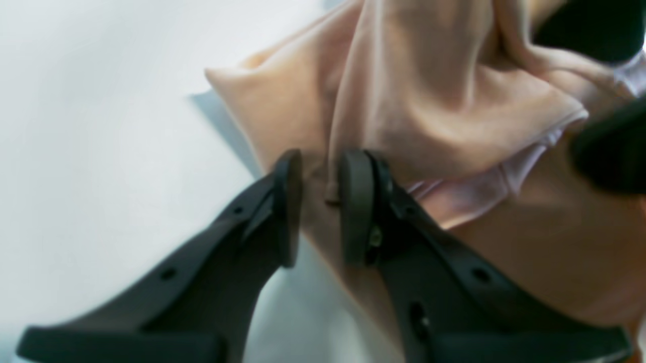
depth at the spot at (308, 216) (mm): 115
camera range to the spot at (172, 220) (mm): 112
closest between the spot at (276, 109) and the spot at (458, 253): spot at (458, 253)
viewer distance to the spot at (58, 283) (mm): 104
